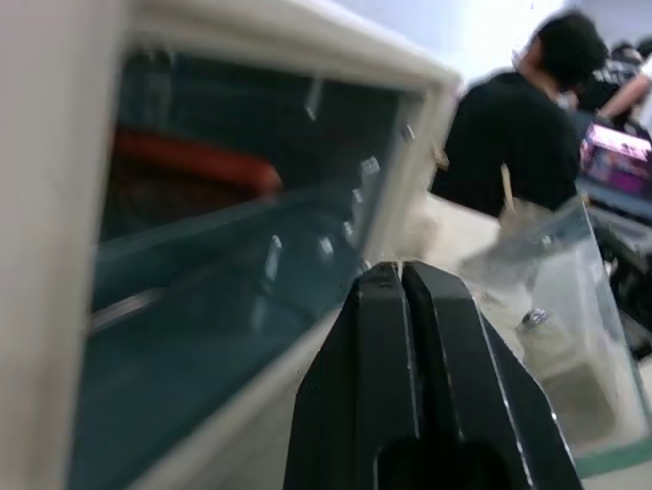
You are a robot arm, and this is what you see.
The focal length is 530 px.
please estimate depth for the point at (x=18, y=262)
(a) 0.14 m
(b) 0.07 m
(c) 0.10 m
(c)
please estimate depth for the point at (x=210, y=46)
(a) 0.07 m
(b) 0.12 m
(b)
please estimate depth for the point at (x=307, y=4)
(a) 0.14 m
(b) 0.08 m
(a)
